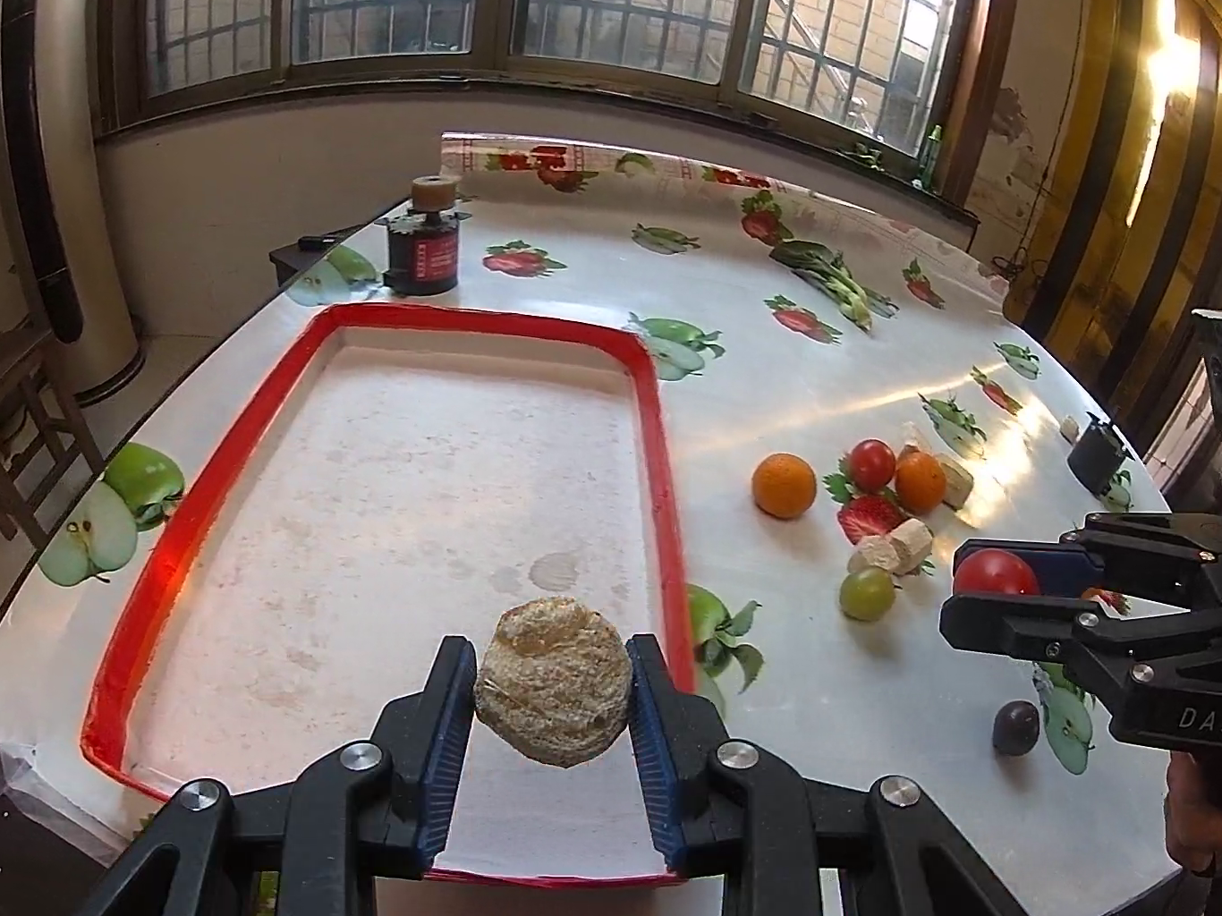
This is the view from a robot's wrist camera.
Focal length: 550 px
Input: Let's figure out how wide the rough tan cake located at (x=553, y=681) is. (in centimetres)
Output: 3.2 cm
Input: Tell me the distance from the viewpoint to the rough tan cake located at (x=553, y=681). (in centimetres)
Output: 10.4 cm
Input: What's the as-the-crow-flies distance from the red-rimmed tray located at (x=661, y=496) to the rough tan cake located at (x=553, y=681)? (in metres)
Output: 0.155 m
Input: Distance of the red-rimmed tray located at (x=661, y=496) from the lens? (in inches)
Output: 9.7 in
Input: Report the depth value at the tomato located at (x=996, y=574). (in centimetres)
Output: 13.1 cm
